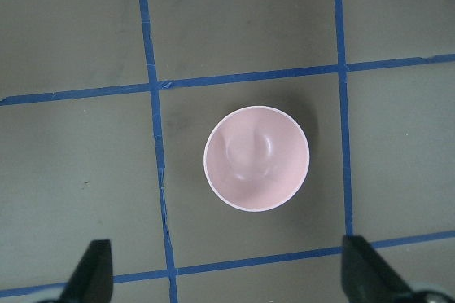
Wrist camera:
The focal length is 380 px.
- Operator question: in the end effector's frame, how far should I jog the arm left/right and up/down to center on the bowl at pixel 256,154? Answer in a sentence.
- It's 6.0 centimetres right and 2.8 centimetres down in the gripper's frame.
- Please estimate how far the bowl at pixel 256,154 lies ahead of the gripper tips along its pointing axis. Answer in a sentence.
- I'd say 30.7 centimetres.
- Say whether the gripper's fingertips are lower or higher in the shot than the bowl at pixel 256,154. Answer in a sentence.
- In the shot, the gripper's fingertips appear lower than the bowl at pixel 256,154.
